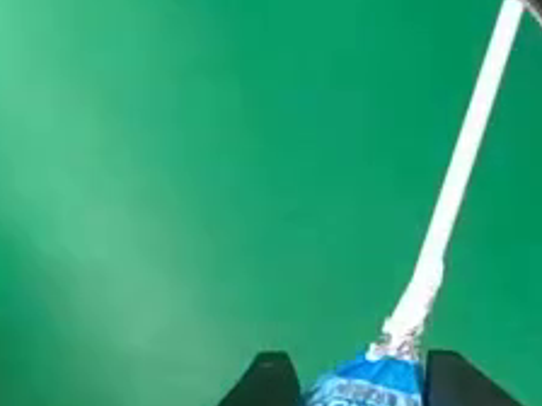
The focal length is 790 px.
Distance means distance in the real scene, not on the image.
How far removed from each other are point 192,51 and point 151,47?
19 millimetres

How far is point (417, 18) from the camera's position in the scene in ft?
1.24

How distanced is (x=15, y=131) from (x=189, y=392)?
0.14 metres

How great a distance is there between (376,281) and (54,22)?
18.9 centimetres

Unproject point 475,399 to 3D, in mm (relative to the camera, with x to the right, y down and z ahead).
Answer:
(23, 22, 87)

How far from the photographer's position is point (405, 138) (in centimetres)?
35.3

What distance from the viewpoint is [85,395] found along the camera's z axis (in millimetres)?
305

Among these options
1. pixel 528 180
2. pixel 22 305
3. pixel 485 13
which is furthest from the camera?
pixel 485 13

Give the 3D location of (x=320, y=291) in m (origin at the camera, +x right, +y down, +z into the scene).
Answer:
(0.021, 0.037, 0.325)

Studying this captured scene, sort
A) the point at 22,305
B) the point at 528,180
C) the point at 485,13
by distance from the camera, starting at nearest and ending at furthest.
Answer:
1. the point at 22,305
2. the point at 528,180
3. the point at 485,13

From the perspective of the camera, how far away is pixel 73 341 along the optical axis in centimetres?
31.3

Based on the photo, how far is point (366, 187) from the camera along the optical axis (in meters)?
0.34

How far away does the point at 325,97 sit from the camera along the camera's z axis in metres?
0.36

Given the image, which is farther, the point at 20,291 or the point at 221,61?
the point at 221,61

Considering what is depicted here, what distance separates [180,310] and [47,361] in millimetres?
56

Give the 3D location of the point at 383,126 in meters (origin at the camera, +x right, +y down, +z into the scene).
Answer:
(0.051, -0.034, 0.355)

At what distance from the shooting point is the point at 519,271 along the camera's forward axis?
331 mm

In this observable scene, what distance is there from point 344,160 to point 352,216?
0.03 metres

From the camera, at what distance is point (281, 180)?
1.125ft

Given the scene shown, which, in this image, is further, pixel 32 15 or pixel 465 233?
pixel 32 15

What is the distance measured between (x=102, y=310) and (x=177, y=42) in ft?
0.43

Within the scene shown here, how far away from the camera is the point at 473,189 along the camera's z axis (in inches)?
13.57

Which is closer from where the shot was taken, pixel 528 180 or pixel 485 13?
pixel 528 180
